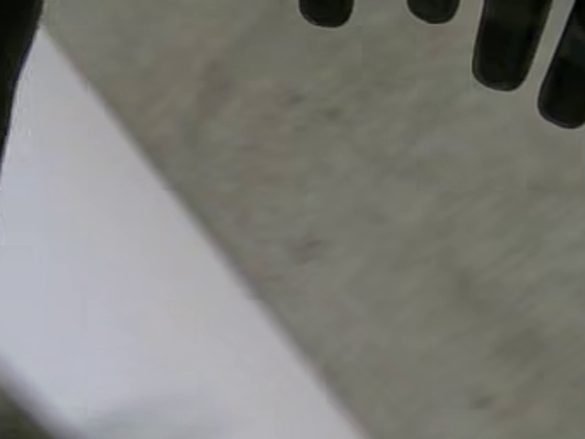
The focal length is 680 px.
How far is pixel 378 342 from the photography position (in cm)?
59.6

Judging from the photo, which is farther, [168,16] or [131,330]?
[168,16]

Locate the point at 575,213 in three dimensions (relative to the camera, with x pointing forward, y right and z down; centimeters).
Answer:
(54.3, 22.9, -0.5)

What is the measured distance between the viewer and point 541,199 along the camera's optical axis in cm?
55.3

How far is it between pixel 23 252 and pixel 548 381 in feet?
1.357

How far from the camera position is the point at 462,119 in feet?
1.895

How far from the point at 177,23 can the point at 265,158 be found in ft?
0.542

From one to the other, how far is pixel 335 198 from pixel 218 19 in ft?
0.686

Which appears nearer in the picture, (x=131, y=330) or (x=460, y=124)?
(x=131, y=330)

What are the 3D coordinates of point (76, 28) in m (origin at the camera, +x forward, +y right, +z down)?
(0.719, -0.224, -0.198)

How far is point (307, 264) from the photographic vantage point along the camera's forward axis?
2.039 feet

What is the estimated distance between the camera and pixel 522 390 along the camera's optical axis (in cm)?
55.2

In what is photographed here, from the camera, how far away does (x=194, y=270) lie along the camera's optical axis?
586 millimetres

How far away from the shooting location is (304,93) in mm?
629

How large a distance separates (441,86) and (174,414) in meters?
0.351

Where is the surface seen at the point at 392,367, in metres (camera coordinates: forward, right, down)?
(0.591, 0.088, 0.132)

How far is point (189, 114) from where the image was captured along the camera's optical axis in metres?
0.670

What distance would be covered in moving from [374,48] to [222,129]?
0.531 feet

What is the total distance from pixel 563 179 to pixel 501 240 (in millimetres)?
69

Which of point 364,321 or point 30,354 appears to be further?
point 364,321

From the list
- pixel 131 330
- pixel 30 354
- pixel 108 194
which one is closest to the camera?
pixel 30 354

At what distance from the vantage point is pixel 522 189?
0.558 metres

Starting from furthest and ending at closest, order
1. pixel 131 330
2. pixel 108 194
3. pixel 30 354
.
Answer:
pixel 108 194, pixel 131 330, pixel 30 354
